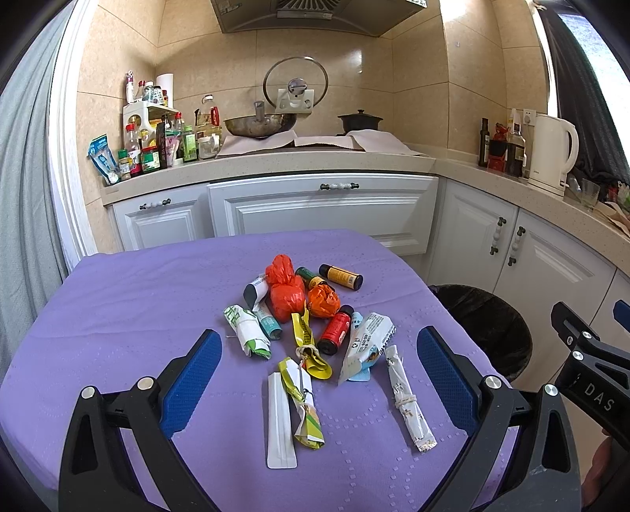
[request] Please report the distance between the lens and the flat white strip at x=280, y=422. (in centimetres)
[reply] 17.4 centimetres.
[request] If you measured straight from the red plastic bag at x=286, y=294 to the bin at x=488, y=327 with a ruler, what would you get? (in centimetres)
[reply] 47.6 centimetres.
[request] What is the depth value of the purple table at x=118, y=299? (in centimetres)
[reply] 31.5 centimetres.
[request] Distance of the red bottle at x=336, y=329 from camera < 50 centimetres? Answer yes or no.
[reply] Yes.
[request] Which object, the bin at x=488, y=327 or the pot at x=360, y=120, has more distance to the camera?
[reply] The pot.
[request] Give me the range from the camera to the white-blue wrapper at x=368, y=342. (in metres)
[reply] 0.229 metres.
